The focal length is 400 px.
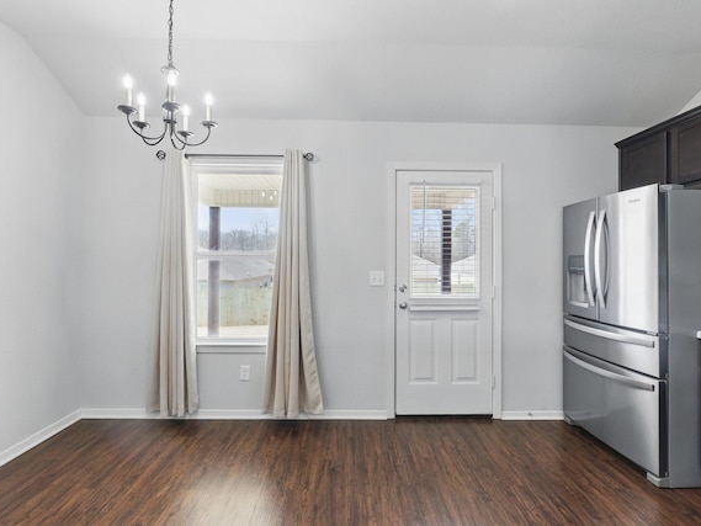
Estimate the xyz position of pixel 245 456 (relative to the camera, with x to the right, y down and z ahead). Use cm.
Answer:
(-69, 128, 267)

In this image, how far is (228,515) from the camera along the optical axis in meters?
2.04

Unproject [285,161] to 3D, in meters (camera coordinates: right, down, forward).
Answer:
(-0.52, -0.81, 3.23)

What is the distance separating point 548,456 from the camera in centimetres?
266

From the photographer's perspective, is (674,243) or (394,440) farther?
(394,440)

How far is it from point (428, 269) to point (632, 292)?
1.43 metres

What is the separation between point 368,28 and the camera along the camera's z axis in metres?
2.59

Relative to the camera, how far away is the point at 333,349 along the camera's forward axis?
10.9 feet

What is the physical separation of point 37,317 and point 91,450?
101 cm

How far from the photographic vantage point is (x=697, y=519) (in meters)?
1.99

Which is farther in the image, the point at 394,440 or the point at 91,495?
the point at 394,440

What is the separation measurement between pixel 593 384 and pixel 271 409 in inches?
94.7

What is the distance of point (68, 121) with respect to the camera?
3.16 m

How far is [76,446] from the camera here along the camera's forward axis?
111 inches

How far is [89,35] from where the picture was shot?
8.97 feet

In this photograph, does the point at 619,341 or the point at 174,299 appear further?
the point at 174,299

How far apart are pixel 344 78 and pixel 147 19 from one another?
132 cm

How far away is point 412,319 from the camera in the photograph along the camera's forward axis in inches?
132

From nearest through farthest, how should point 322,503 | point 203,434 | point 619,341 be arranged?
point 322,503, point 619,341, point 203,434

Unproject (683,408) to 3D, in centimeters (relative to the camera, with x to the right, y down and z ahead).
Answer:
(191, 84, 228)

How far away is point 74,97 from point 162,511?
3033 millimetres

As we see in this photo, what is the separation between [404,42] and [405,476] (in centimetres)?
280

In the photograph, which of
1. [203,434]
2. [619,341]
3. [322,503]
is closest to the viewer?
[322,503]
